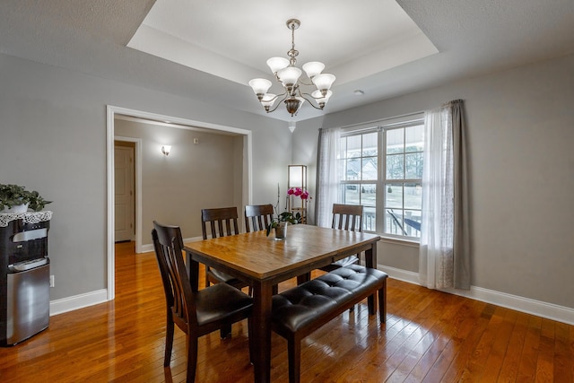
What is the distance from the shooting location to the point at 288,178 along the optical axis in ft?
15.8

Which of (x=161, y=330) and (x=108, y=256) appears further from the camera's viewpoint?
(x=108, y=256)

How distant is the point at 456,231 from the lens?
2.96 meters

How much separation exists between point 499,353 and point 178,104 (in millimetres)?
4061

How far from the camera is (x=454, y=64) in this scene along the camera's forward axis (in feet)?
8.48

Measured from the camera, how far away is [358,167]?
4.06 metres

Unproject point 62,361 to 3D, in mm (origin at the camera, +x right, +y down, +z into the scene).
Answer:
(-1591, 1206, 1885)

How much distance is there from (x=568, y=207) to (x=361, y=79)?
2.27m

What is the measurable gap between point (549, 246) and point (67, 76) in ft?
16.3

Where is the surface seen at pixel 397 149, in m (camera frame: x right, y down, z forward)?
(1.51, -0.57, 3.62)

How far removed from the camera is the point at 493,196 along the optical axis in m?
2.80

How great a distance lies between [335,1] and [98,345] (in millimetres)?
3233

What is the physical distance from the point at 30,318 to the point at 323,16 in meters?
3.46

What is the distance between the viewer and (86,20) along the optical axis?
6.29 ft

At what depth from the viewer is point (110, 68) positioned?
8.68 ft

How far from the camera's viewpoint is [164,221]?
5129 millimetres

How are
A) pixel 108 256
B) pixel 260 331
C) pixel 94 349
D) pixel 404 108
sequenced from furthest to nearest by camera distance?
pixel 404 108 → pixel 108 256 → pixel 94 349 → pixel 260 331

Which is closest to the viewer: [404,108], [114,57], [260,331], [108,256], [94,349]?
[260,331]

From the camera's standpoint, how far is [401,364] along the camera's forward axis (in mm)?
1854

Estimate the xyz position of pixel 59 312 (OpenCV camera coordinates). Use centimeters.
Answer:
(-222, 118, 260)

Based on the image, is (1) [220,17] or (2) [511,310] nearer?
(1) [220,17]

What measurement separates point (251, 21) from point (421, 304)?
3195mm
